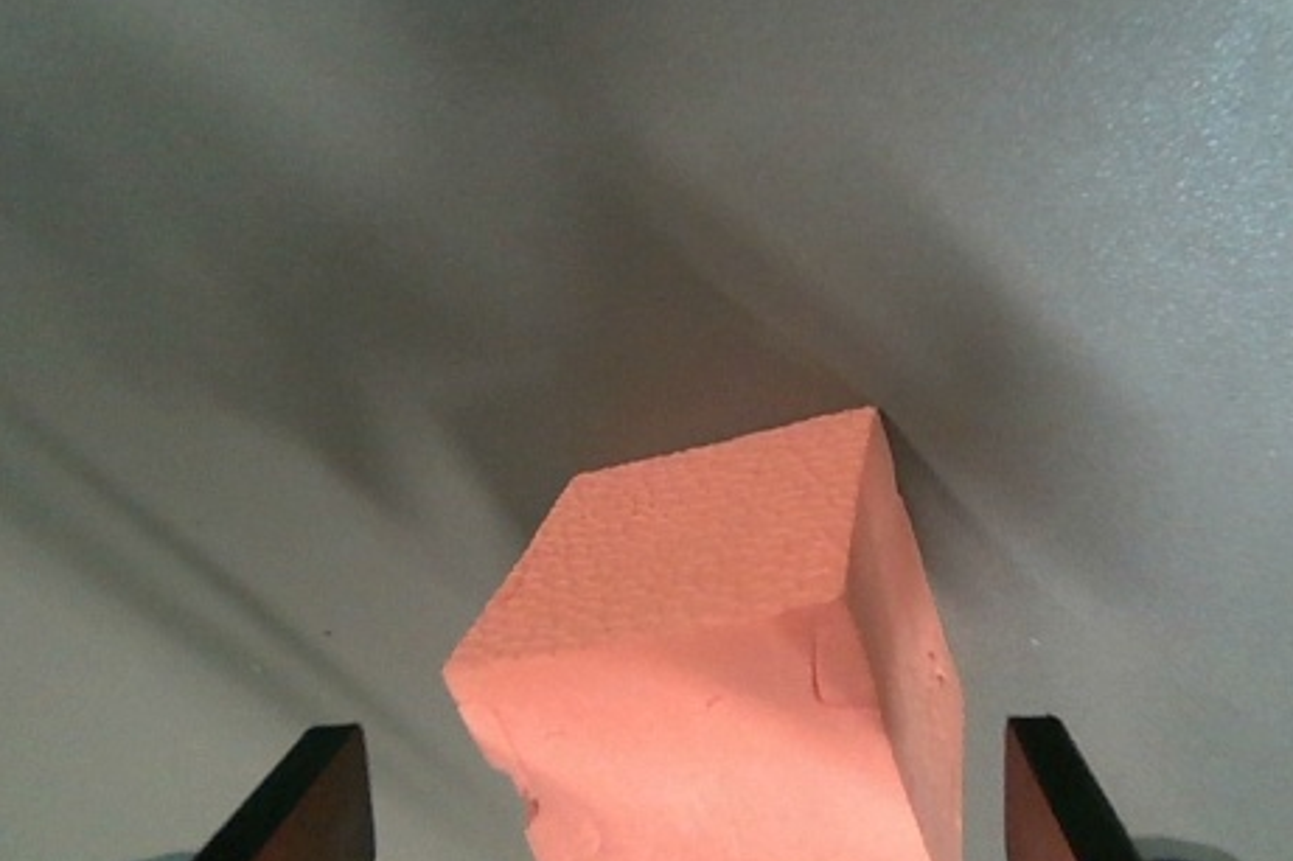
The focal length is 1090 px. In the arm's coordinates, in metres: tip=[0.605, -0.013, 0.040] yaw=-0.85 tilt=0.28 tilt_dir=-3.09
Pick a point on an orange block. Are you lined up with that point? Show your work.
Orange block: pixel (716, 702)
Where the gripper would land: (692, 780)
Offset right in the image ≈ 0.007 m
Offset up in the image ≈ 0.023 m
Image right, in the arm's axes = (cos(yaw), sin(yaw)) = (cos(-0.85), sin(-0.85)) = (0.660, -0.751)
Image up, in the arm's axes = (-sin(yaw), cos(yaw)) = (0.751, 0.660)
Move = offset right · image right + offset up · image up = 0.007 · (0.660, -0.751) + 0.023 · (0.751, 0.660) = (0.022, 0.010) m
Target = tip + move = (0.605, -0.013) + (0.022, 0.010) = (0.627, -0.003) m
Length of the move = √(0.022² + 0.010²) = 0.024 m
Lined up (within 0.02 m)? 0.024 ≥ 0.02, so no
